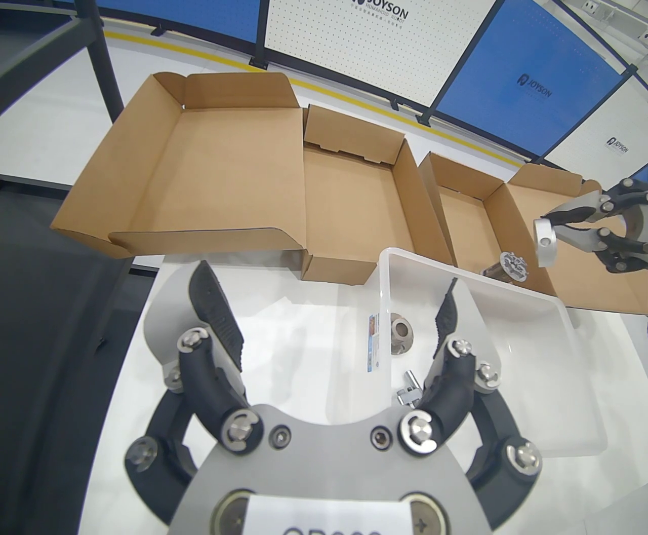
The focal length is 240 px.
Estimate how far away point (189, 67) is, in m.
1.58
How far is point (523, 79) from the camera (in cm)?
178.9
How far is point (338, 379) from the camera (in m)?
0.29
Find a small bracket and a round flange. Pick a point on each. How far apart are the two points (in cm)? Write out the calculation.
Small bracket: pixel (410, 386), depth ≈ 30.8 cm
Round flange: pixel (402, 333), depth ≈ 33.2 cm
Difference across the image ≈ 6.4 cm
Depth difference = 33.2 - 30.8 = 2.4 cm
Straight-line distance = √(difference across the image² + depth difference²) = √(6.4² + 2.4²) = 6.8 cm
